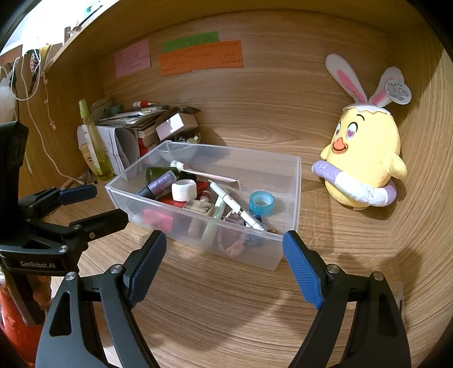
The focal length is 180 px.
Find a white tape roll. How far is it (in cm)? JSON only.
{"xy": [183, 189], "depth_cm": 25.6}
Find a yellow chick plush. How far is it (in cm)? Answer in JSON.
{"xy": [362, 158], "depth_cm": 18.4}
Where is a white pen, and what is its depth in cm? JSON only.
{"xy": [246, 215], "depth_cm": 23.1}
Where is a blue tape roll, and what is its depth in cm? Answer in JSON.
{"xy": [262, 201], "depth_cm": 27.4}
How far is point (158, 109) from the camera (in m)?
0.375
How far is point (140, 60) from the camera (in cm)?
33.8
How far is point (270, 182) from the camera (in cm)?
29.7
